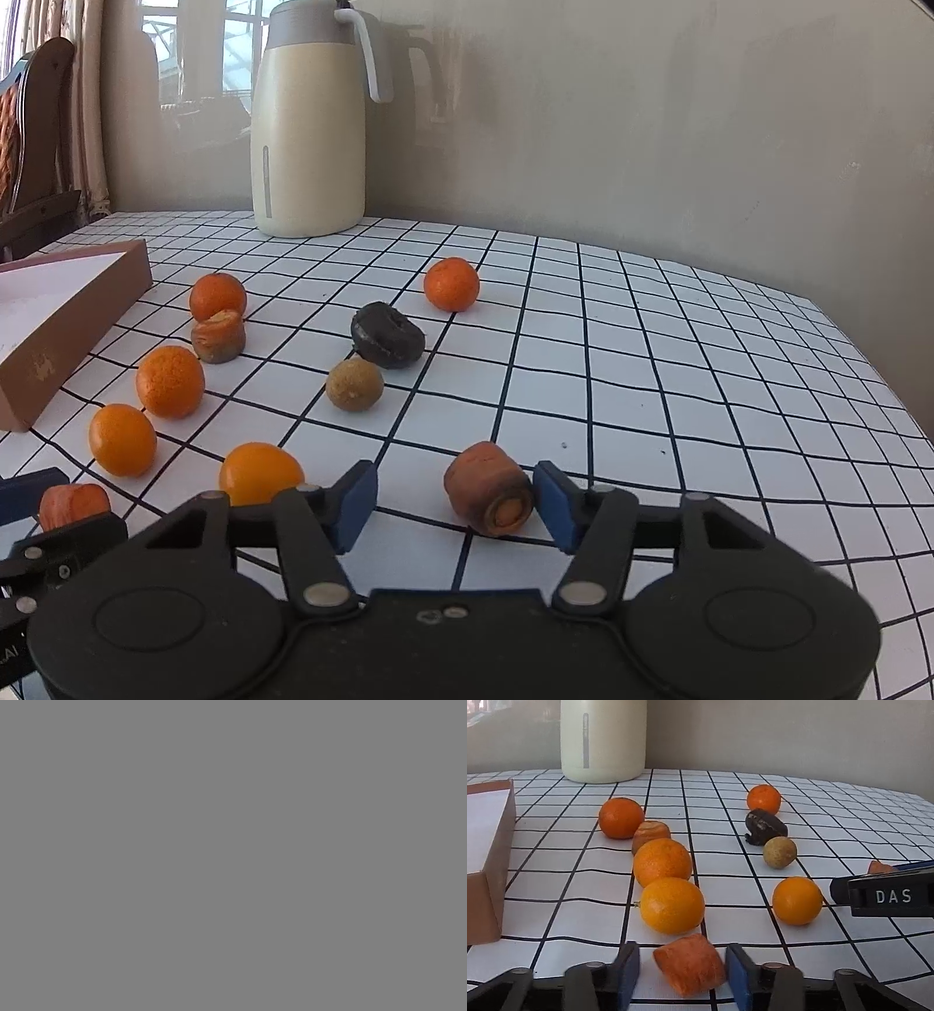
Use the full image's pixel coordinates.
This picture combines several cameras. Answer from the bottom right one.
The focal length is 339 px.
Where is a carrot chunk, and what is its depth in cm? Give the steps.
Location: (690, 965)
Edge pixels: (665, 979), (718, 952)
Apparent size = sqrt((718 - 665)**2 + (979 - 952)**2) = 59 px
True size ~ 2.7 cm
Depth = focal length * true size / apparent size = 339 * 2.7 / 59 = 15.5 cm
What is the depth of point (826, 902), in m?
0.234
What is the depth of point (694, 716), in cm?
55.7
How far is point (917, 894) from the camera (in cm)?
12.1
